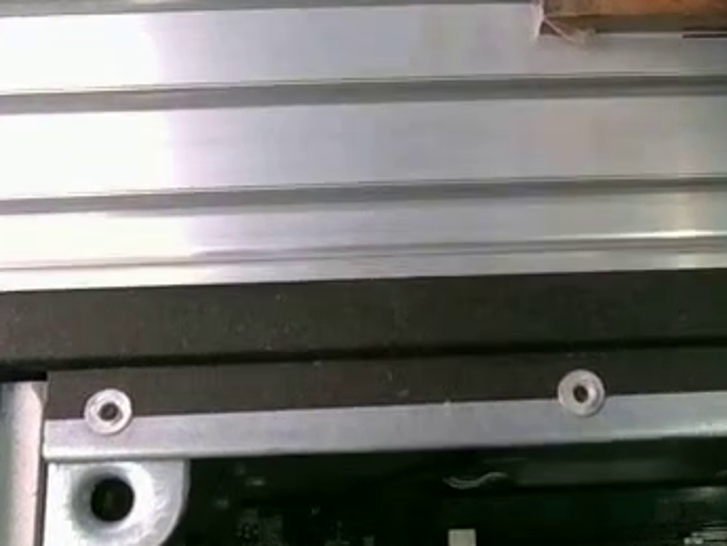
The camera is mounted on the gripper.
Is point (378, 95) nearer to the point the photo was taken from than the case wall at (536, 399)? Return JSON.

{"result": false}

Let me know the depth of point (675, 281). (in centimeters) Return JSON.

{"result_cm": 9.0}

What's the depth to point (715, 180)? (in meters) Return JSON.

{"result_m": 0.283}

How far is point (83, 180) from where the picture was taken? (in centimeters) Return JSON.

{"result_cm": 28.8}

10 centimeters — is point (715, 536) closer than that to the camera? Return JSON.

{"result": false}

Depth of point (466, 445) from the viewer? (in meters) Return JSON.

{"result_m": 0.086}

